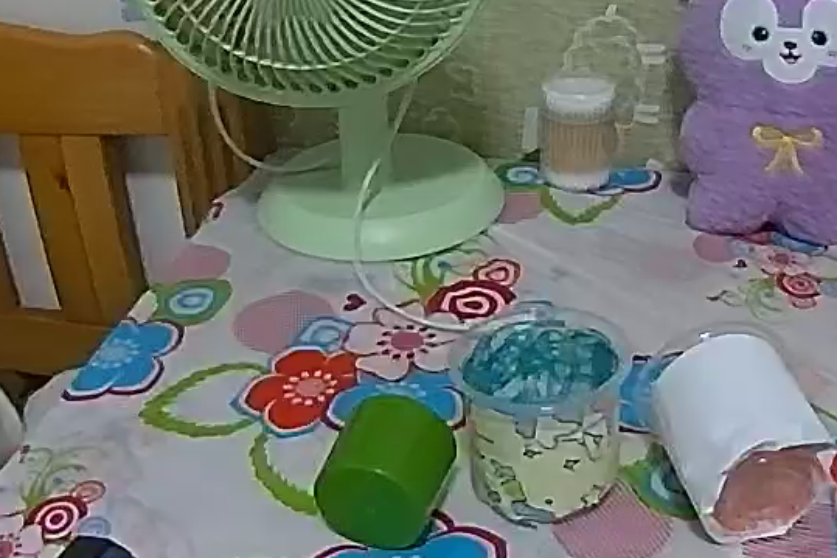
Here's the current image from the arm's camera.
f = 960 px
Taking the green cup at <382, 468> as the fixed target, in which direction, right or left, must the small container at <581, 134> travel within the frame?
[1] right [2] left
2
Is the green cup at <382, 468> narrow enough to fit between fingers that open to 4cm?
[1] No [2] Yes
1
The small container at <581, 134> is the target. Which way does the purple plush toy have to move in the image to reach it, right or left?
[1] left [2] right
1
